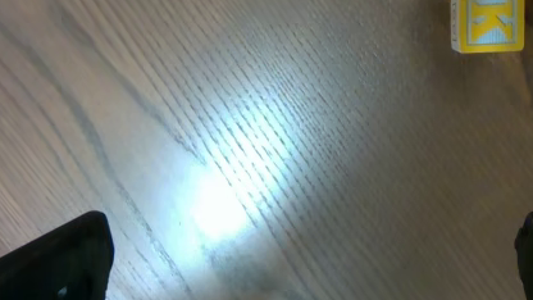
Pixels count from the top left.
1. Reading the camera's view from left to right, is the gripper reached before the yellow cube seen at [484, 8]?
Yes
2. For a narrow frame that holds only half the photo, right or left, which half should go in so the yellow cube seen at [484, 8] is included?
Right
